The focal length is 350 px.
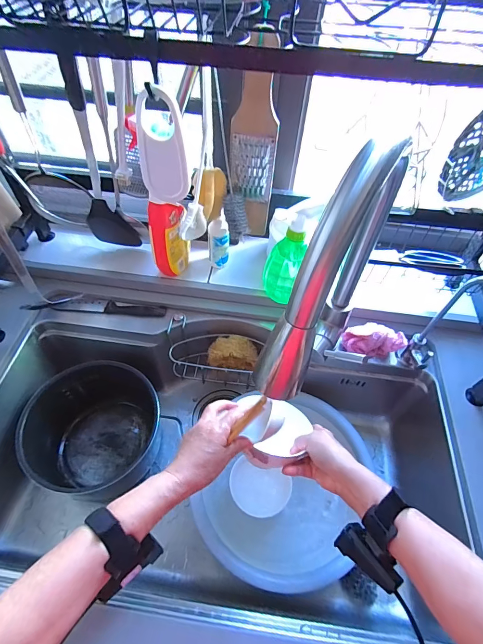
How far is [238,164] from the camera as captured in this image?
54.1 centimetres

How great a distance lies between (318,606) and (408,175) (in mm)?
706

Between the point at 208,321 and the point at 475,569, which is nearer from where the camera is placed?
the point at 475,569

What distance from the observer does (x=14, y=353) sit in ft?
2.064

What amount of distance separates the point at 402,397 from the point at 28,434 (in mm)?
721

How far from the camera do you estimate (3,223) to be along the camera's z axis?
0.627 meters

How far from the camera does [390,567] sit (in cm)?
40.0

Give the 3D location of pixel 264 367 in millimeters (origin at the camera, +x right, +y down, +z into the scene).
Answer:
(23, 44, 343)

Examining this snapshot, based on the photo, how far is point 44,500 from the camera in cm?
66.3

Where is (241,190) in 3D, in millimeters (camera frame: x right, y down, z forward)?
(0, -214, 566)

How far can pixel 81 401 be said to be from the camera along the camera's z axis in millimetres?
756

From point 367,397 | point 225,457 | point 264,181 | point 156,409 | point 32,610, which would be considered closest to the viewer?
point 32,610

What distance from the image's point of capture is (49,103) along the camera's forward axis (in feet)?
3.148

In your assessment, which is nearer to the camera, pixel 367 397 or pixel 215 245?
pixel 215 245

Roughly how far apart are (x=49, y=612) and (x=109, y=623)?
0.168 meters

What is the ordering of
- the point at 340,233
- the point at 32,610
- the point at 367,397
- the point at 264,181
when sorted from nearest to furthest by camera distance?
the point at 340,233
the point at 32,610
the point at 264,181
the point at 367,397

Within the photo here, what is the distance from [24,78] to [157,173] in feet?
1.321

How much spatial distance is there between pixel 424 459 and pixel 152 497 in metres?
0.489

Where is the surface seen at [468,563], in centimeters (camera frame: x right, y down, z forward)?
(20.7, 22.0, 31.7)

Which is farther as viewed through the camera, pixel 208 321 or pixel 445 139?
pixel 208 321

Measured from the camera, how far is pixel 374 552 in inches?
15.70

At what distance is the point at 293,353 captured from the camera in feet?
1.051

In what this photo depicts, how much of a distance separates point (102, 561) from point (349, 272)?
44.8 centimetres
